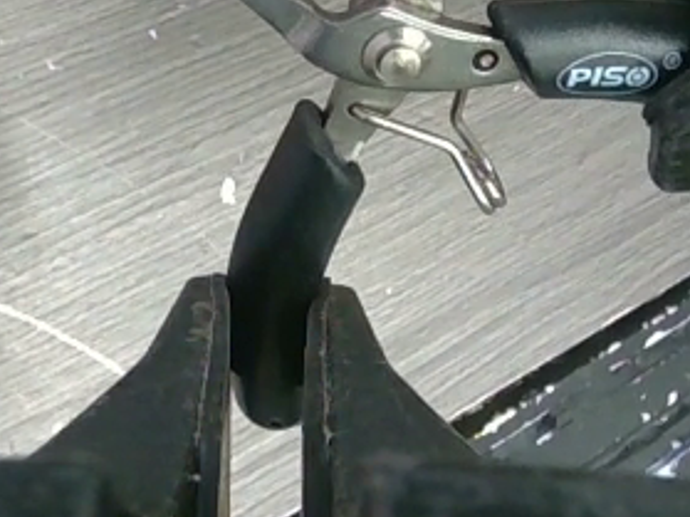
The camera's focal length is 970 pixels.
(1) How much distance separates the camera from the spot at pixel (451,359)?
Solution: roughly 37.1 centimetres
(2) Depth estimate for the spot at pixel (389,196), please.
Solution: roughly 34.9 centimetres
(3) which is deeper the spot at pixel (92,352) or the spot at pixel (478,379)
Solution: the spot at pixel (478,379)
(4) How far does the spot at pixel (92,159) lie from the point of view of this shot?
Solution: roughly 29.6 centimetres
